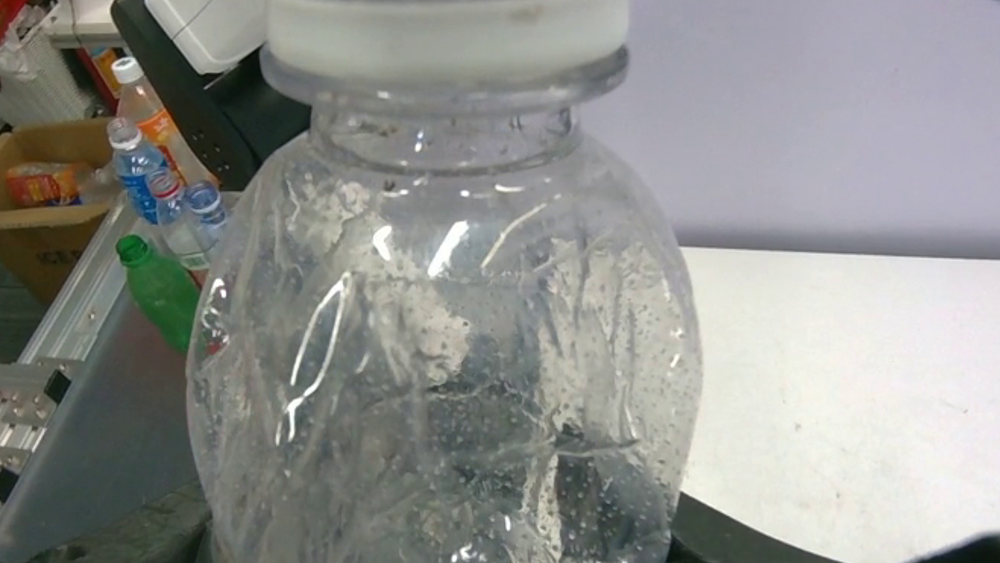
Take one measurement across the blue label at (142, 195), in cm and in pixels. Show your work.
Actual size ≈ 5.3 cm
Edges: (133, 176), (156, 222)
Size in pixels = sqrt((156 - 133)^2 + (222 - 176)^2) = 51 px
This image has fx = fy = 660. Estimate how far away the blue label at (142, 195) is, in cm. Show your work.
Distance from the camera = focal length * actual size / size in pixels = 660 * 5.3 / 51 = 68.6 cm
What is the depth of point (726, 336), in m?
0.694
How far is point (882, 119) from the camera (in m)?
0.610
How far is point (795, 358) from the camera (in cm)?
66.9
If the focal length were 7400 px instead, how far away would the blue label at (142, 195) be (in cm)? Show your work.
Distance from the camera = focal length * actual size / size in pixels = 7400 * 5.3 / 51 = 769.0 cm
